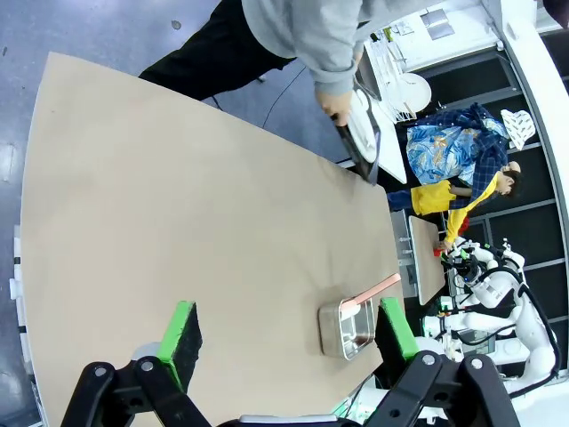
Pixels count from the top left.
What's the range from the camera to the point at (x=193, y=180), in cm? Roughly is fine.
The point at (x=193, y=180) sits about 45 cm away.
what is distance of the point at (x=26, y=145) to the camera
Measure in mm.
Close to 893 mm.
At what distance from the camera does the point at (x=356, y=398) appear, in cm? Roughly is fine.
The camera is 101 cm from the point at (x=356, y=398).
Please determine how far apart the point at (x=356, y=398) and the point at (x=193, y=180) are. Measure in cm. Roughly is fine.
Best guess: 97 cm.
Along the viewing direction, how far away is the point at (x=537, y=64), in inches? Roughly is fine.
It's 113 in away.
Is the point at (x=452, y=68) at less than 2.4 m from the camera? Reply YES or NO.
NO
